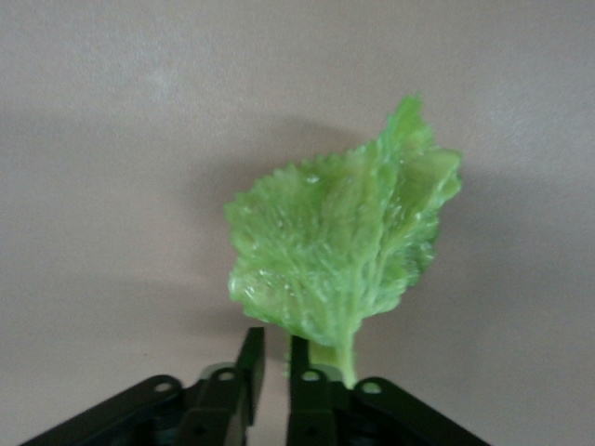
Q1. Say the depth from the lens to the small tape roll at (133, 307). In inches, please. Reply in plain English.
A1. I can't tell, because I don't see any small tape roll.

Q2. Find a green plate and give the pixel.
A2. I can't find the green plate in this picture.

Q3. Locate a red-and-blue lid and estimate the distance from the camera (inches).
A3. I can't find the red-and-blue lid in this picture.

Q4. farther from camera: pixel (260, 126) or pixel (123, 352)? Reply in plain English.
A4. The more distant is pixel (123, 352).

